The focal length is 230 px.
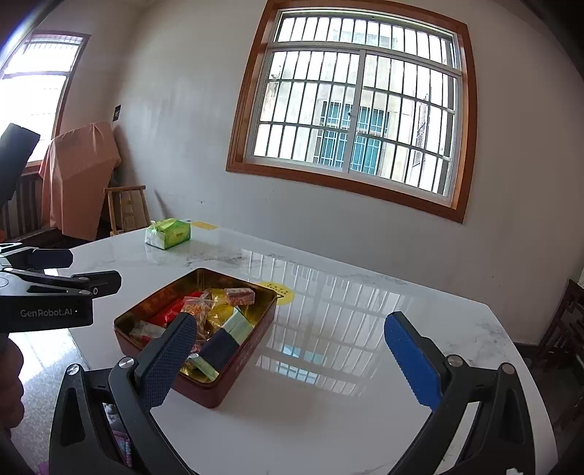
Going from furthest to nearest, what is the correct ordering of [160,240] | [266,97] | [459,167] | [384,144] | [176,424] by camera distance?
[266,97]
[384,144]
[459,167]
[160,240]
[176,424]

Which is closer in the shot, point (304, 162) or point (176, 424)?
point (176, 424)

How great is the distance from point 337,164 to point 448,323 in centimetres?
119.4

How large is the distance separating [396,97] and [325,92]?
49.0cm

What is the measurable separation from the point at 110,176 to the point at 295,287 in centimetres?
222.7

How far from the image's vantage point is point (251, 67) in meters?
1.16

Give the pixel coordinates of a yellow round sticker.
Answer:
(277, 291)

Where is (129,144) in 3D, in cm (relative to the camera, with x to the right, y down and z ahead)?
(-166.5, -106.3, 168.5)

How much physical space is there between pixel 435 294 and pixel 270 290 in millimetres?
542

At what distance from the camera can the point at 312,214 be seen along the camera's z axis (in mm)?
1301

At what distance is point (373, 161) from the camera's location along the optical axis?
129.8 cm

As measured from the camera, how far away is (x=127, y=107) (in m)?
1.60

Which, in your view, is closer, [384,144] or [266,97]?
[384,144]

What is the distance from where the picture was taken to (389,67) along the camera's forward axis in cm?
105.9

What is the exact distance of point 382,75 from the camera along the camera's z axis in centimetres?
109.7

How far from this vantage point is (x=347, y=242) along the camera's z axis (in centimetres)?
127.7

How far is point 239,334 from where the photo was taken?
295 mm

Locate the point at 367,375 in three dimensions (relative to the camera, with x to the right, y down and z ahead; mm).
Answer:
(115, 193, 290)
